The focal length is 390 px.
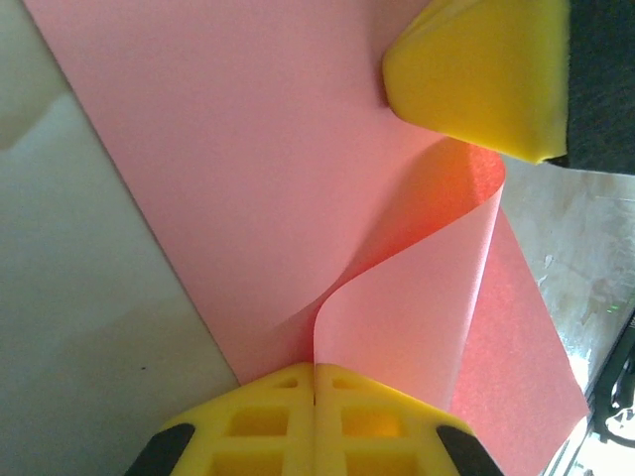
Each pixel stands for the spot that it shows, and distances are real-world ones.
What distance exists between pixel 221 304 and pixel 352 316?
3.7cm

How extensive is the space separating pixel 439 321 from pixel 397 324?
2.2 cm

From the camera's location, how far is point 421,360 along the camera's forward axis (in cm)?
12.2

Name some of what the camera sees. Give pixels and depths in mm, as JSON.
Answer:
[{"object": "pink sheet", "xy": [397, 317], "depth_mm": 111}]

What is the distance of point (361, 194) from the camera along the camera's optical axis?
3.81 inches

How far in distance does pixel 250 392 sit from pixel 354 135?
0.061 m

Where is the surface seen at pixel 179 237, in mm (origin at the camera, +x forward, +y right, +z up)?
(69, -23, 1)

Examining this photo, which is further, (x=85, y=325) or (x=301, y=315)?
(x=301, y=315)

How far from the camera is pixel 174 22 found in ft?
0.205

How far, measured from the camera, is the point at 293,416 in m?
0.068

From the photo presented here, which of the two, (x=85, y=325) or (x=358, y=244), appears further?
(x=358, y=244)

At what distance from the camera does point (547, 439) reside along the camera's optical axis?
23.1 cm

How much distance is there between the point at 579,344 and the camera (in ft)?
0.814

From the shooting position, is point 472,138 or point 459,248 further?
point 459,248

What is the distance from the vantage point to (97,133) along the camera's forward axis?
0.058 meters

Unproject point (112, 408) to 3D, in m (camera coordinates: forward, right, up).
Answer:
(0.066, -0.034, -0.028)

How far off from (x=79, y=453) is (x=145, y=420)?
1.1 centimetres

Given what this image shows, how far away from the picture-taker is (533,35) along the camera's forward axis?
0.063m
